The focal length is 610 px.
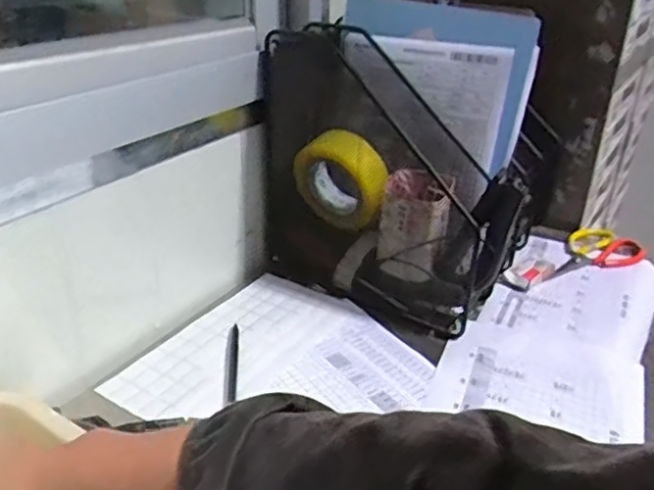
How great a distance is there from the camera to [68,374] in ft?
1.918

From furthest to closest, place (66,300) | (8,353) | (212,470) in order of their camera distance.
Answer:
(66,300) > (8,353) > (212,470)

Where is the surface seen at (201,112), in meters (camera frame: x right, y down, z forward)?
(-0.152, -0.161, 0.738)

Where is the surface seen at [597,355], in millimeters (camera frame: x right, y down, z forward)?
(303, 123, 682)

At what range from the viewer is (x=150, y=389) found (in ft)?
2.009

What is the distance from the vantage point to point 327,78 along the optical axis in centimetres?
73.7

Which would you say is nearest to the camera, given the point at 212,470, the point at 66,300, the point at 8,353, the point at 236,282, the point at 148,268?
the point at 212,470

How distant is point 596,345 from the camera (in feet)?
2.277

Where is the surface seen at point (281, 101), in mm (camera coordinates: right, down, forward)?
(-55, -176, 747)

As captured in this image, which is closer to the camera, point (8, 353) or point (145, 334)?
point (8, 353)

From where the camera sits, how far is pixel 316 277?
80.9 cm

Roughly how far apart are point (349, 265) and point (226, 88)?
0.864ft

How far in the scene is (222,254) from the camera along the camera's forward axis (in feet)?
2.539

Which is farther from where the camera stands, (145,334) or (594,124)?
(594,124)

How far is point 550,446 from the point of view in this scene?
0.263 m

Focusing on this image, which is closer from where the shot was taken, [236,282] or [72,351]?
[72,351]

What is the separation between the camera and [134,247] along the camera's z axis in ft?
2.135

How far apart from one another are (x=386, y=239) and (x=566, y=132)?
0.425 metres

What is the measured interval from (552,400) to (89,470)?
1.497 ft

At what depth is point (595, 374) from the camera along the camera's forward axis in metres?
0.651

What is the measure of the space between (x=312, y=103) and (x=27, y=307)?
0.399 meters

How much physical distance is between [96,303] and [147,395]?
0.107m

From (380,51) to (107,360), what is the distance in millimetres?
465
